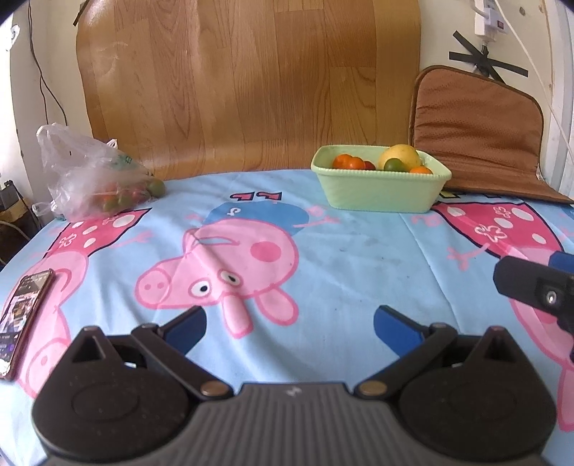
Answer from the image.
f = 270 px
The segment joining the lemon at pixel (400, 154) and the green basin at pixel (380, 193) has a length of 107 mm.
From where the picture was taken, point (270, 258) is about 245 mm away.
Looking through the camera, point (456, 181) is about 369 mm away.
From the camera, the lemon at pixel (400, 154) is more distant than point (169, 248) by 74 mm.
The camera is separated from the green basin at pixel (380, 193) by 288 mm.
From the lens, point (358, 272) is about 220 mm away.
